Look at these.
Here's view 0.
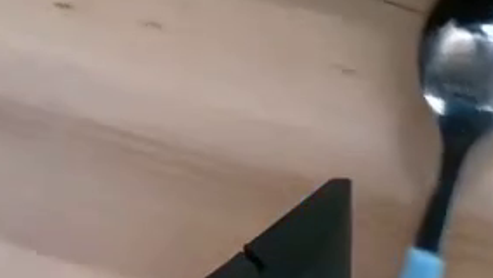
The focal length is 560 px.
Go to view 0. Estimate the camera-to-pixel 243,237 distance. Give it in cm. 14 centimeters, roughly.
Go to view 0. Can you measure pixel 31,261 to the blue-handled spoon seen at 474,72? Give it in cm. Somewhere around 11 centimeters.
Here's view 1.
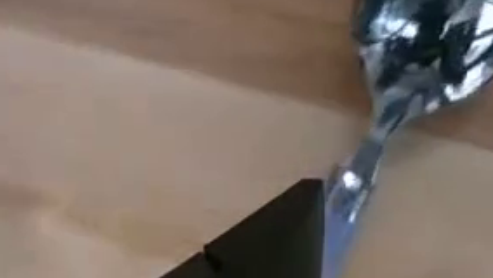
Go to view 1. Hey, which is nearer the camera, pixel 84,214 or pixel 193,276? It looks like pixel 193,276 is nearer.
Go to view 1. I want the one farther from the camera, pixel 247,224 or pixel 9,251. Looks like pixel 9,251.
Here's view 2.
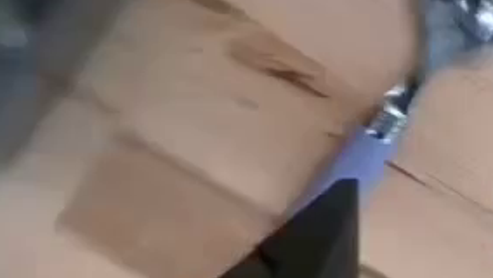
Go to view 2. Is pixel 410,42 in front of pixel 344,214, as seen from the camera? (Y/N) N
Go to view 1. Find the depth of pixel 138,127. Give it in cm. Roughly 16 centimeters.
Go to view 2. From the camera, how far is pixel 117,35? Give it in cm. Pixel 117,35 sits about 18 centimeters away.
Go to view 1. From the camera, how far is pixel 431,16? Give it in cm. Roughly 11 centimeters from the viewpoint.
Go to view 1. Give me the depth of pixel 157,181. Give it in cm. 16 centimeters, roughly.
